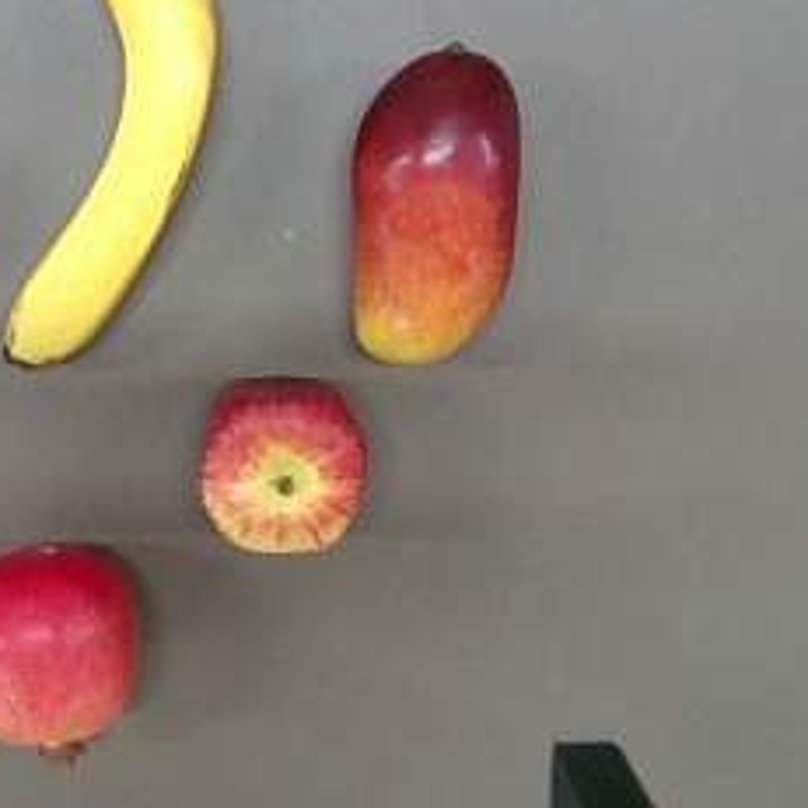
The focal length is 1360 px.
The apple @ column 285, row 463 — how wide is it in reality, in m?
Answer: 0.063 metres
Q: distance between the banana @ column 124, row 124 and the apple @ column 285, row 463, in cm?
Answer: 14.1 centimetres
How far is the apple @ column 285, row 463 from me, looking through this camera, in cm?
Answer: 50.5 centimetres
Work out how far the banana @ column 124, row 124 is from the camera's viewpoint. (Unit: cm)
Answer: 51.5 centimetres
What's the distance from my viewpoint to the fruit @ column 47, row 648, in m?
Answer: 0.517 metres
